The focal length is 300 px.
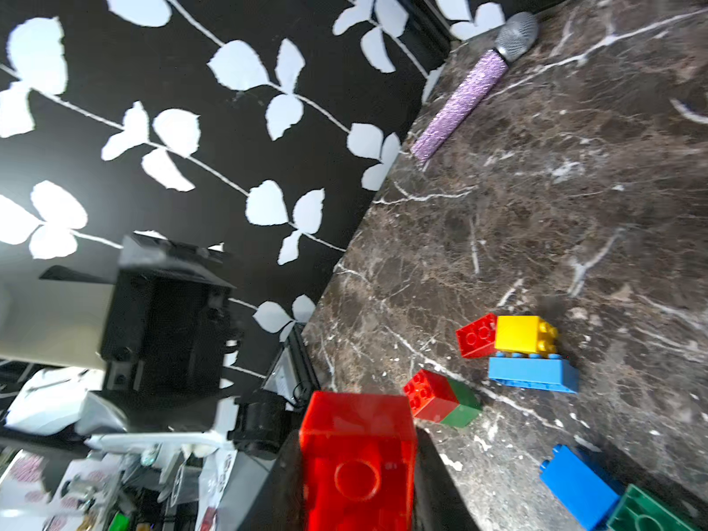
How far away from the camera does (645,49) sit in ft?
1.058

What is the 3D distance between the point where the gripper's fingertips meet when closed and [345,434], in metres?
0.017

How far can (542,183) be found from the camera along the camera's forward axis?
36.0 centimetres

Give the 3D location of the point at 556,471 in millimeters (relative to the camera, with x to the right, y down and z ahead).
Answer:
(152, 144, 221)

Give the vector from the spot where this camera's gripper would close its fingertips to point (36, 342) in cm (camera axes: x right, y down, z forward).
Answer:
(-17.0, -1.4, 6.3)

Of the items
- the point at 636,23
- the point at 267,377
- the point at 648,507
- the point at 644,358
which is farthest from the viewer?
the point at 267,377

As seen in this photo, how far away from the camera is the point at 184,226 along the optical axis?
637mm

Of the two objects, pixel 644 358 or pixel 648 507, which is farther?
pixel 644 358

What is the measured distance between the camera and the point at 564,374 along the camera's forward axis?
24.6 cm

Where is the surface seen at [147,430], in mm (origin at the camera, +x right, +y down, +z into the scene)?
(-91, 68, 129)

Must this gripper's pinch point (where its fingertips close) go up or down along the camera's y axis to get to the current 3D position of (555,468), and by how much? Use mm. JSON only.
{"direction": "down", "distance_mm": 90}

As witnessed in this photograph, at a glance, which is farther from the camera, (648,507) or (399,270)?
(399,270)

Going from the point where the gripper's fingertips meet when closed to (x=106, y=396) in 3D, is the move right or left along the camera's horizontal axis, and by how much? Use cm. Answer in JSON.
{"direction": "left", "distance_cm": 12.7}

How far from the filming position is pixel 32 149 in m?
0.514

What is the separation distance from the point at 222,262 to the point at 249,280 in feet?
1.920

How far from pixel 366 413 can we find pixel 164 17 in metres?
0.703

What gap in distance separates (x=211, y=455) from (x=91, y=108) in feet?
2.917

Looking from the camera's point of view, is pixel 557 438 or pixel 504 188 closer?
pixel 557 438

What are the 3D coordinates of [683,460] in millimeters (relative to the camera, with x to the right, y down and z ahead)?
(220, 121, 196)

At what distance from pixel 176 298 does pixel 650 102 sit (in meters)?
0.456

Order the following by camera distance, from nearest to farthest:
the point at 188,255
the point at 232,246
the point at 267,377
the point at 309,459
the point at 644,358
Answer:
the point at 309,459 < the point at 188,255 < the point at 644,358 < the point at 232,246 < the point at 267,377

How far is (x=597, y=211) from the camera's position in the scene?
0.299 meters

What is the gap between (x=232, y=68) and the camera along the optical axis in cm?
58.0

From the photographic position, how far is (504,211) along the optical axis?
389mm

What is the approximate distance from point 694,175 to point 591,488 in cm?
24.8

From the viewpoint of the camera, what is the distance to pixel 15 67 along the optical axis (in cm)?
47.8

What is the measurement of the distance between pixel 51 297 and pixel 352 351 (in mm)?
429
